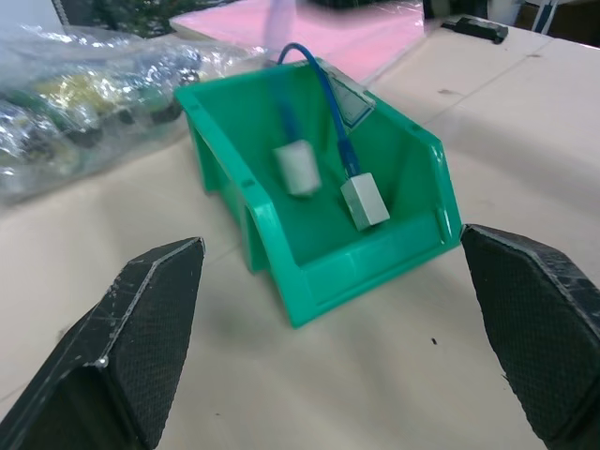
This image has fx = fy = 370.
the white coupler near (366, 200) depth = 23.8 cm
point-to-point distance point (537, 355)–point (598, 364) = 1.4 cm
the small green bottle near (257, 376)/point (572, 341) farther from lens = Can't see any small green bottle
